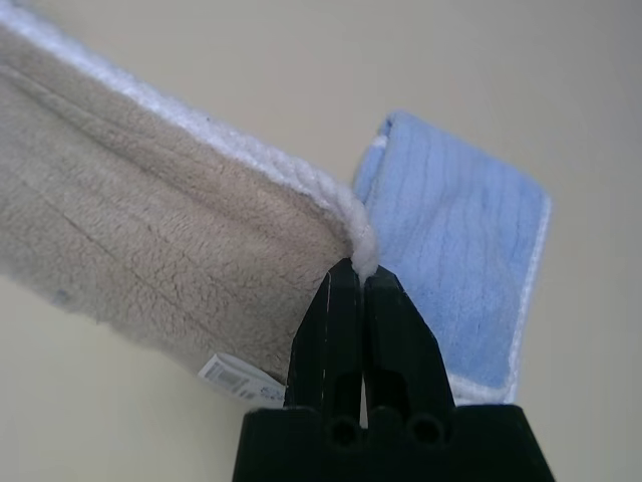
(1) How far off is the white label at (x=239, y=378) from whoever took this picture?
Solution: roughly 0.158 meters
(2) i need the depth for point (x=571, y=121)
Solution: roughly 0.360 meters
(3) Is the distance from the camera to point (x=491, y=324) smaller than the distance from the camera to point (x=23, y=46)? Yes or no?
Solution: no
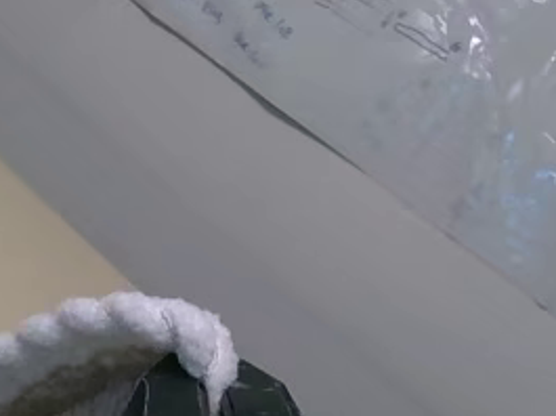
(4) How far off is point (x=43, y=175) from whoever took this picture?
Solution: roughly 1.432 meters
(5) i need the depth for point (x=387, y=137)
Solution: roughly 1.258 meters
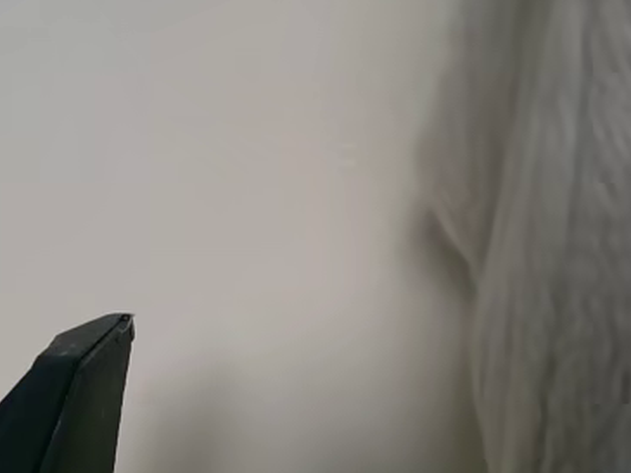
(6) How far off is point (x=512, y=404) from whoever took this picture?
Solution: roughly 0.104 meters
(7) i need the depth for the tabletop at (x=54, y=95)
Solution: roughly 0.262 meters
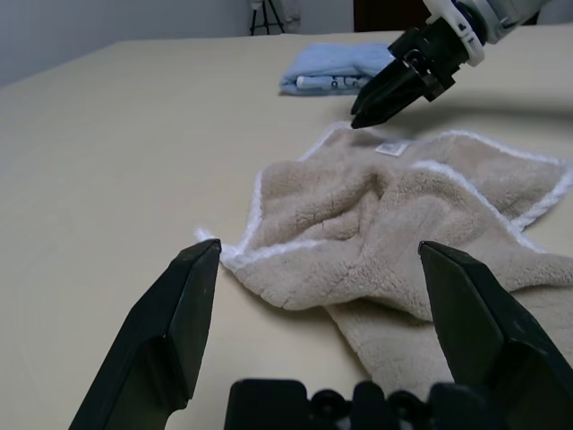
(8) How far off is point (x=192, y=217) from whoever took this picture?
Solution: roughly 0.322 meters
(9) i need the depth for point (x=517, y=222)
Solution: roughly 0.255 meters
